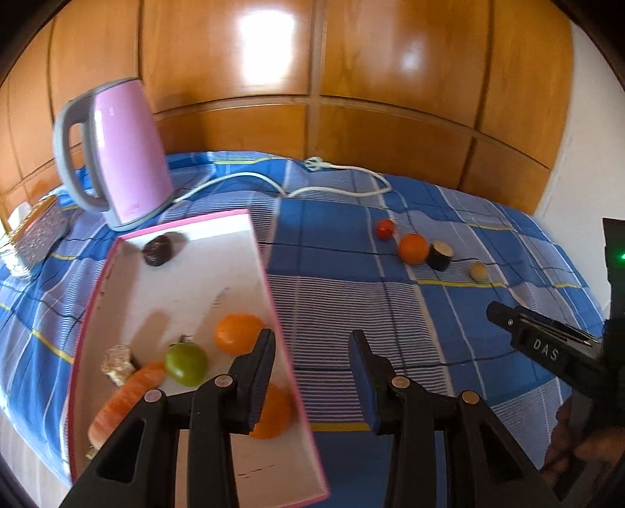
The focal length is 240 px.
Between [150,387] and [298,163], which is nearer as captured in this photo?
[150,387]

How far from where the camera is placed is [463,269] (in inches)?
11.17

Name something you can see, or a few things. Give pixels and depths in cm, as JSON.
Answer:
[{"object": "carrot", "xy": [125, 402], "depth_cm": 11.3}, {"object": "dark fruit", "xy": [158, 250], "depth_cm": 23.5}, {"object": "pink kettle", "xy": [125, 156], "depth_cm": 23.4}, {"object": "green fruit", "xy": [185, 363], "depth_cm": 14.1}]

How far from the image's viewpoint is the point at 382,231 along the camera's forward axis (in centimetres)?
30.4

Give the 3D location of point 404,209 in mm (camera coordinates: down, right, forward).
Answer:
(-103, 155, 364)

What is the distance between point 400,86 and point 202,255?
0.472 meters

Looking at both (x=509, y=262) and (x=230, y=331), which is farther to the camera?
(x=509, y=262)

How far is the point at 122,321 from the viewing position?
0.183m

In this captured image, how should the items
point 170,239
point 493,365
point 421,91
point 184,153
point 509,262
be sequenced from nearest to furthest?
point 493,365
point 170,239
point 509,262
point 421,91
point 184,153

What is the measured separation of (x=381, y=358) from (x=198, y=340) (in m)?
0.155

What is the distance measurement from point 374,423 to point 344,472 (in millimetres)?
102

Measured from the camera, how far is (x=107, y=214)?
0.269m

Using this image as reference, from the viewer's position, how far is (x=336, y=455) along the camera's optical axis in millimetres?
127

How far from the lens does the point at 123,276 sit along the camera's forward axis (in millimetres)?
223

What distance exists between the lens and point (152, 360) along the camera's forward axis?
0.530 ft

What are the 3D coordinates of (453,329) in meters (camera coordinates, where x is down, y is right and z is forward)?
(0.058, 0.147, 0.210)

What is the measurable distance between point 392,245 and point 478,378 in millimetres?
199

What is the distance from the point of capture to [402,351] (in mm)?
191
